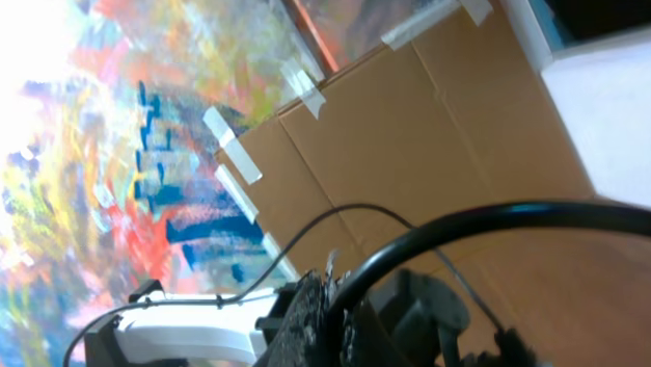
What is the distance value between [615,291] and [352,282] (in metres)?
0.740

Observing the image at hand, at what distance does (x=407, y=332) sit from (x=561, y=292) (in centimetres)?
55.7

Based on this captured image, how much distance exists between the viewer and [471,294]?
787 millimetres

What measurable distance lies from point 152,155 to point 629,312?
1.106 meters

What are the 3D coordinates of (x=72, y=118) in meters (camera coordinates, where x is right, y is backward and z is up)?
(-0.714, -0.938, 0.185)

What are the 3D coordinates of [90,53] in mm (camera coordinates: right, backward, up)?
(-631, -893, 349)

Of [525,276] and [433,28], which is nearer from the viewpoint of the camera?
[525,276]

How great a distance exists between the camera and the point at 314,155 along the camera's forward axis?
90.2 cm

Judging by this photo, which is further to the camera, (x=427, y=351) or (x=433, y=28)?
(x=433, y=28)

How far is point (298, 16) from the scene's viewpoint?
83.4 centimetres

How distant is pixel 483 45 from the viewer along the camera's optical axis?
80.6cm

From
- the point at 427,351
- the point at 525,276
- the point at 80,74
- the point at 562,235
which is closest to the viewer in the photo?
the point at 427,351

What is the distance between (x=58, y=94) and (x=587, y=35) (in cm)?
132.5

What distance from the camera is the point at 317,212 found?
0.938m

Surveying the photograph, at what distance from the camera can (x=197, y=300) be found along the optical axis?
0.360 metres

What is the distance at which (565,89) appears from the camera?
2.506 ft

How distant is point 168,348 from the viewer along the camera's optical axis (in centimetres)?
34.0

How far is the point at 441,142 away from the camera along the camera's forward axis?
868mm

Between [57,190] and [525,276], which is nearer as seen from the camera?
[525,276]

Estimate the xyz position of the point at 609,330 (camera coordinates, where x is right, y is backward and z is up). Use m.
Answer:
(0.462, -0.544, -0.237)

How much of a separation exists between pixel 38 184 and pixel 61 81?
0.320 metres

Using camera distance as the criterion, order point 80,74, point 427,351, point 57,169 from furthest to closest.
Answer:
point 57,169, point 80,74, point 427,351

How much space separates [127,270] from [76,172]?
332 mm
